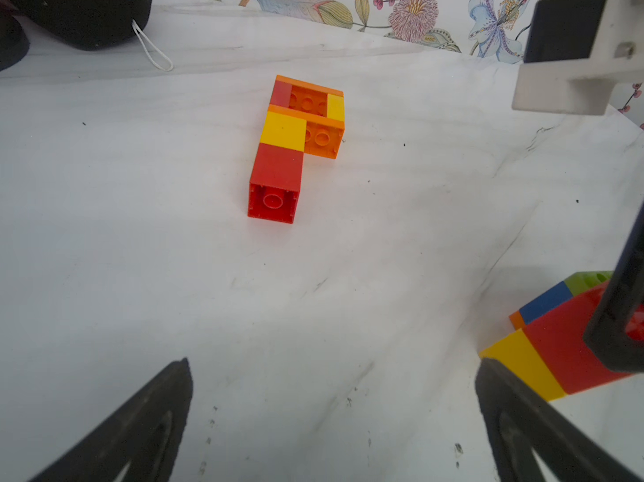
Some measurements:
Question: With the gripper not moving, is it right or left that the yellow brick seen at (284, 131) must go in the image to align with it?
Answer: right

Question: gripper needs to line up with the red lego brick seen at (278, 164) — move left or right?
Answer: left

